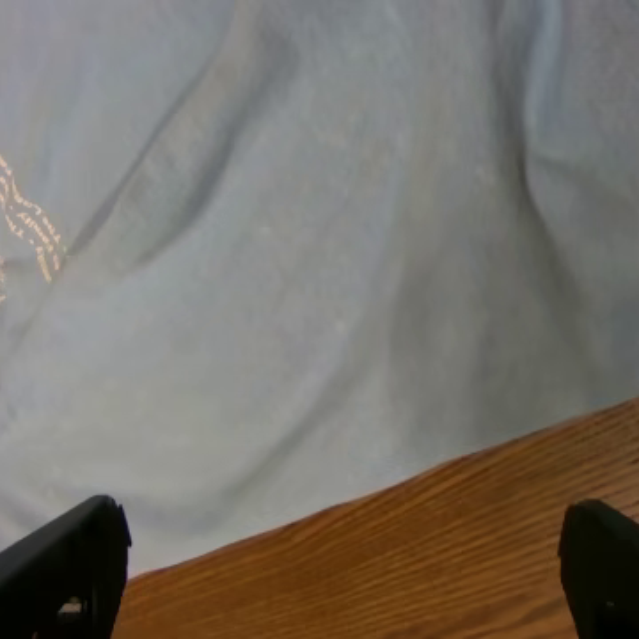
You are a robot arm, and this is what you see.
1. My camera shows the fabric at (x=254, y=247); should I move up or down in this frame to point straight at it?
up
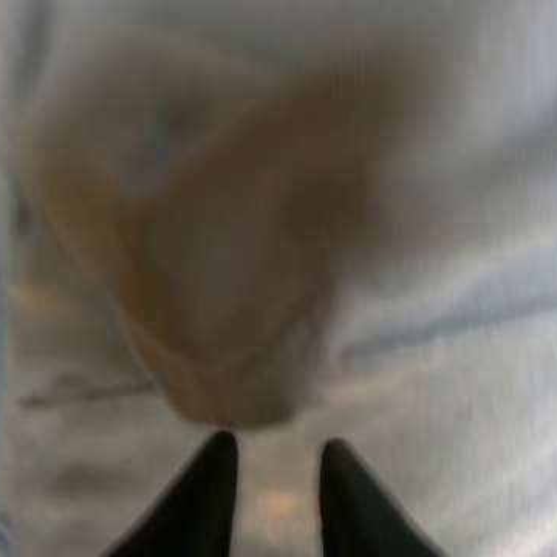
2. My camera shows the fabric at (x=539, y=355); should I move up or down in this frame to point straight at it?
up
